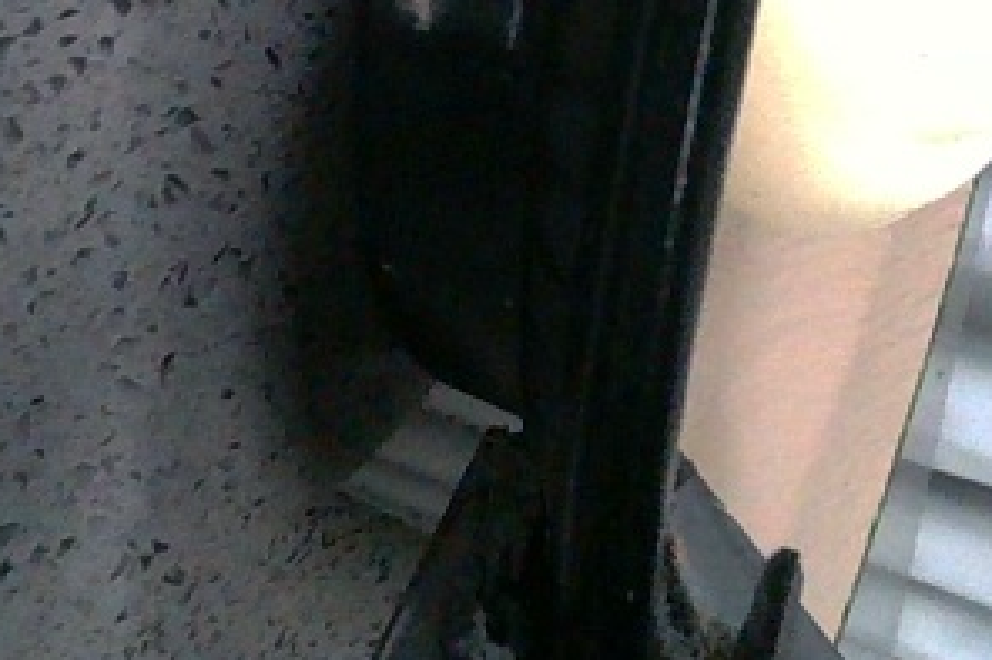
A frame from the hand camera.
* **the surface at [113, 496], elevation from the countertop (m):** 0.00
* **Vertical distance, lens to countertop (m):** 0.09
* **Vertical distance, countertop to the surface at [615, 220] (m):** 0.06
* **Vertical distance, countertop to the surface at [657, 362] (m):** 0.06
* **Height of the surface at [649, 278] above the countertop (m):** 0.06
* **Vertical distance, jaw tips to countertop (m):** 0.04
